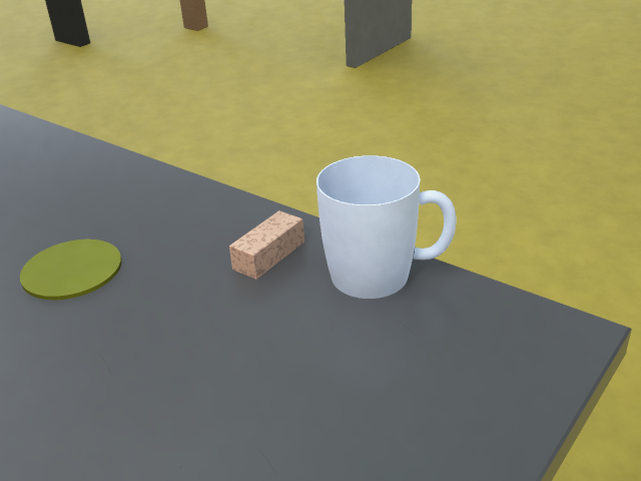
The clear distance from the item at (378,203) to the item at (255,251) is 4.1 cm.
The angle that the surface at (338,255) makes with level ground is 85°.
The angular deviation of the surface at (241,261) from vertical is 0°.
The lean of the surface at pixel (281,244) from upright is 0°.
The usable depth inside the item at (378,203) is 9.0 cm.
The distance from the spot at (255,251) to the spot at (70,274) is 16.9 cm.
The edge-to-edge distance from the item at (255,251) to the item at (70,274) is 10.3 cm.
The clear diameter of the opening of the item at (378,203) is 8.0 cm.
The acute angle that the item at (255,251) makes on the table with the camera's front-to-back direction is 38°.
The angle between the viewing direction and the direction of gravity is 57°.
